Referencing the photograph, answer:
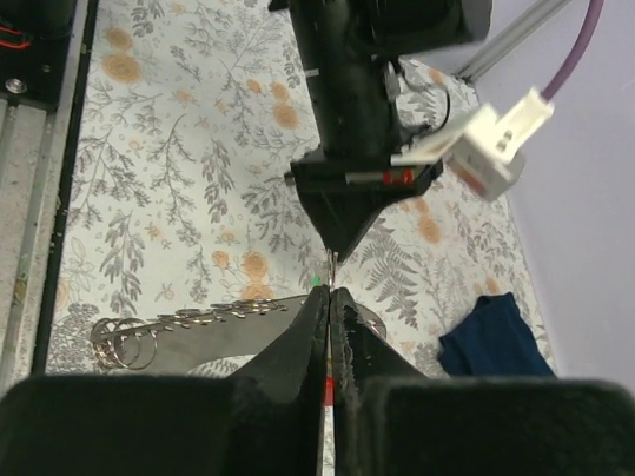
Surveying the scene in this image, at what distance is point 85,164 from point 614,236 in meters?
0.730

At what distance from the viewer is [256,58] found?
2.040ft

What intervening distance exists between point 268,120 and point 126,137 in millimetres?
181

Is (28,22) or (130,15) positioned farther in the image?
(130,15)

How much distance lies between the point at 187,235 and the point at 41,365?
169mm

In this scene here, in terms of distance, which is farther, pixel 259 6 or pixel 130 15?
pixel 259 6

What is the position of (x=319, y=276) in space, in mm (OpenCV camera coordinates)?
(3, 44, 533)

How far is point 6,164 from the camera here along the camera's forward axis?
0.399 meters

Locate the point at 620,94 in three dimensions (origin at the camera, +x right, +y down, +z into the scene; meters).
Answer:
(0.487, -0.230, 0.718)

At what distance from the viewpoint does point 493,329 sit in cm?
62.5

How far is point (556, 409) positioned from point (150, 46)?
0.589 metres

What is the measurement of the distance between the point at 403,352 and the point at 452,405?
54.7 centimetres

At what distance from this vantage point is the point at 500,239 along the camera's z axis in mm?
776

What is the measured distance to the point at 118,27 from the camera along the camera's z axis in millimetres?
518

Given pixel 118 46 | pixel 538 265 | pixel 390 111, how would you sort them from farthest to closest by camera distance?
pixel 538 265
pixel 118 46
pixel 390 111

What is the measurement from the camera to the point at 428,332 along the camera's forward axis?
59.3cm

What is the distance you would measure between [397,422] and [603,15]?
3.131ft

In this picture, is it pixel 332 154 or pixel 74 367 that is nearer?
pixel 332 154

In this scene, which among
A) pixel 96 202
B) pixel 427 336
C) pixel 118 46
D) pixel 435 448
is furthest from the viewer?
pixel 427 336

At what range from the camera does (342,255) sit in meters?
0.381

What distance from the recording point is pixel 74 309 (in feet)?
1.257

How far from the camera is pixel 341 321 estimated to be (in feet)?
0.369

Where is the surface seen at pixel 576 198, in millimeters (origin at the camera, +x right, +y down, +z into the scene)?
(436, -66, 757)
